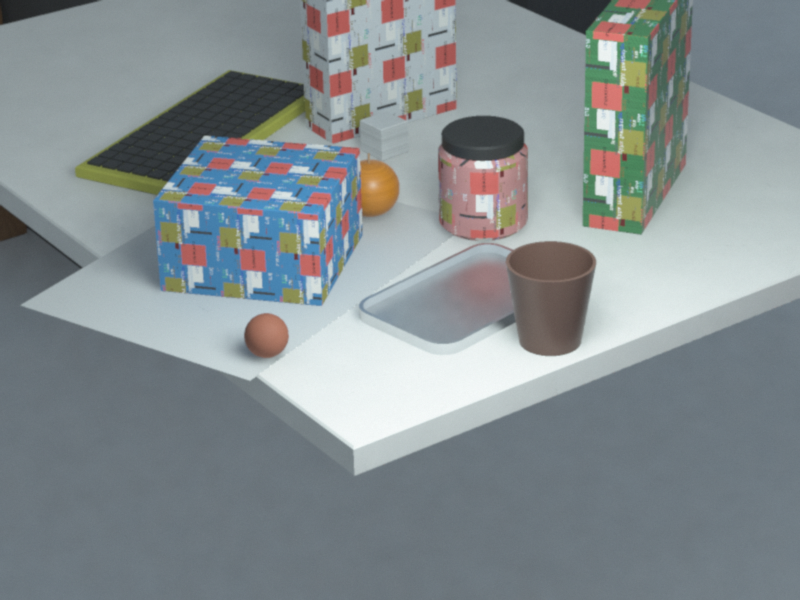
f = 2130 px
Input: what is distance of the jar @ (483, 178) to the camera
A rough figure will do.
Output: About 7 feet.
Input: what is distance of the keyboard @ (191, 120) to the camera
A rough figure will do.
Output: About 8 feet.
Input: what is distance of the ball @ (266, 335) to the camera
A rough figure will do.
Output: About 6 feet.
